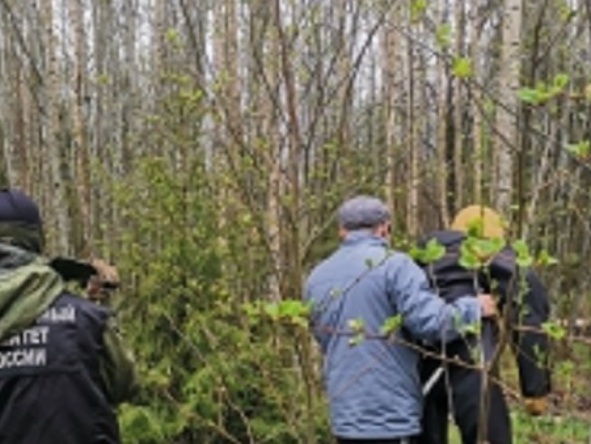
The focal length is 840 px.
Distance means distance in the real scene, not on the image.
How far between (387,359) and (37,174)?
31.4 feet

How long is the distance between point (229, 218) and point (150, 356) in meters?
1.19

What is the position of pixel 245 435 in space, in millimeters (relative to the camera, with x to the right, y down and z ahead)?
(-351, 1505, 5754)

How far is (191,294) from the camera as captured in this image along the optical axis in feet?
19.6

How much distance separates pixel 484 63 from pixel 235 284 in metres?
6.07

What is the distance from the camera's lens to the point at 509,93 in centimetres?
763

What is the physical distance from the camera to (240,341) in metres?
5.60

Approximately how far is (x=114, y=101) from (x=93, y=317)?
353 inches

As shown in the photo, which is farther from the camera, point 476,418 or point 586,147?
point 476,418

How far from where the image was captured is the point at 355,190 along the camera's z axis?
6.26 meters

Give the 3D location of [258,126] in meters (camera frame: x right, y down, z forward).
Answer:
(-0.20, -0.50, 4.57)

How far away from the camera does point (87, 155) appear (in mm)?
7297

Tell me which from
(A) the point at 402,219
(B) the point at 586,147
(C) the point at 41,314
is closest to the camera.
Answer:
(B) the point at 586,147

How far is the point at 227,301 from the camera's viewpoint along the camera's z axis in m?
5.50

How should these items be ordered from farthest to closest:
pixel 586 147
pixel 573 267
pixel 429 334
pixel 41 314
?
pixel 573 267
pixel 429 334
pixel 41 314
pixel 586 147

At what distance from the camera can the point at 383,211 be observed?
363 centimetres

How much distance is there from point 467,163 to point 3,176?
915 centimetres

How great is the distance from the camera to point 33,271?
2.72 meters

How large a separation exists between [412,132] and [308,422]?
29.9 ft

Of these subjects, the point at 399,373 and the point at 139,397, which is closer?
the point at 399,373

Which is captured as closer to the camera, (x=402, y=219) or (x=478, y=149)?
(x=478, y=149)

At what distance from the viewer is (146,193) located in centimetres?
640

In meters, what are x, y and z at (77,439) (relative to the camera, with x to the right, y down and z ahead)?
(-0.71, 0.71, 2.66)
